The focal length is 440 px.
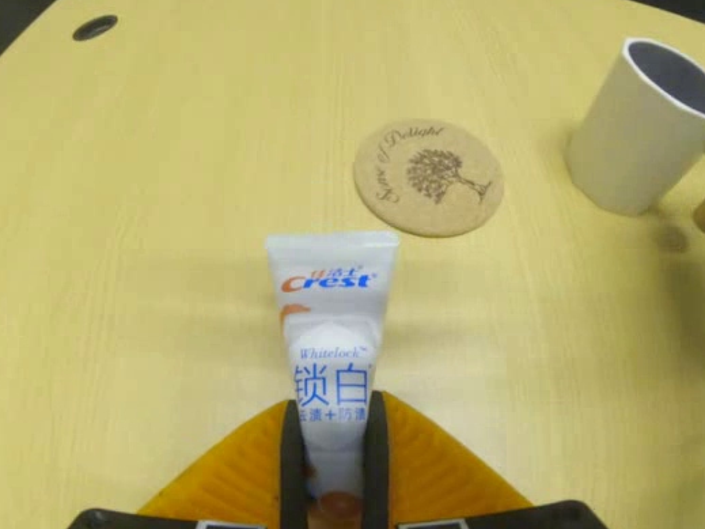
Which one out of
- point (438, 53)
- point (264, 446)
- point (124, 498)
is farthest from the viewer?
point (438, 53)

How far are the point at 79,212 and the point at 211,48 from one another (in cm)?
21.9

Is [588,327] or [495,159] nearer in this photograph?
[588,327]

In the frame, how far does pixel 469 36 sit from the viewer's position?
36.5 centimetres

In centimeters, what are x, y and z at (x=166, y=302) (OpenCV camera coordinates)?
(-10.3, 2.6, 22.6)

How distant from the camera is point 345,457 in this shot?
11.8cm

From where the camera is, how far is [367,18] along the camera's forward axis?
0.37 metres

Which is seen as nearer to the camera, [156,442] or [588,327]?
[156,442]

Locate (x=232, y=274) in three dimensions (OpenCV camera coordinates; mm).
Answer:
(-67, 7, 237)

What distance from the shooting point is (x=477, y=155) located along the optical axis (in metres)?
0.28

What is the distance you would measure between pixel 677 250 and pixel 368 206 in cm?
23.2

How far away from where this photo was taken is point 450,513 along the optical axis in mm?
81

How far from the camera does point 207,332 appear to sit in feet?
0.72

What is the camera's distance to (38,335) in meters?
0.21

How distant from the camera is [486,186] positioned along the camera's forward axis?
10.63 inches

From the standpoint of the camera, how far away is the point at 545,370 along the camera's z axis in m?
0.22

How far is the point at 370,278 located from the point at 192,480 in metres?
0.09

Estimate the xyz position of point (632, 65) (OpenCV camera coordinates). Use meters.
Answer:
(0.164, -0.123, 0.187)

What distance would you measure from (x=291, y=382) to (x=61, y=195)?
0.22 metres

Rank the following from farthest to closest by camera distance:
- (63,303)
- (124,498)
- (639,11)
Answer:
(639,11) > (63,303) > (124,498)

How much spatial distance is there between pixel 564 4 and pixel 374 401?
0.59 meters

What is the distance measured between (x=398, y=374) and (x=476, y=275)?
3.09 inches
